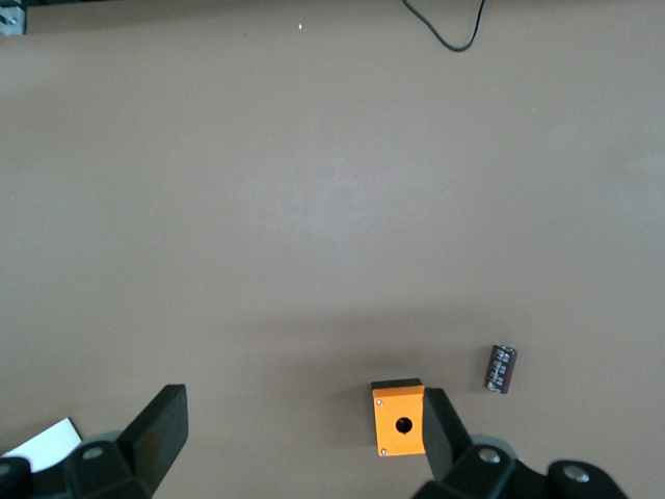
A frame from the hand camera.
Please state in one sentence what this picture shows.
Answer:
The picture shows a plain greyish-beige surface viewed from above a black gripper, with a few small items and a dark cable in view.
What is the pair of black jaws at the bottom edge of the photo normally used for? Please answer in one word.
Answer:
Gripping
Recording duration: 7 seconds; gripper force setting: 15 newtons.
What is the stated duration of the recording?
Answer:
The stated duration of the recording is 7 seconds.
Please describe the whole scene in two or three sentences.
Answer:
A largely empty, greyish-beige surface fills the view, with the black parts of a gripper reaching in from the bottom edge. Near the right-hand part of the gripper are an orange piece with a dark round hole and a small dark cylindrical object with pale markings. A white object is partly visible at the lower left, and a dark cable loops in from the top edge.
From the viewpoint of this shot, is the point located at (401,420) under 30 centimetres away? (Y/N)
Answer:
N
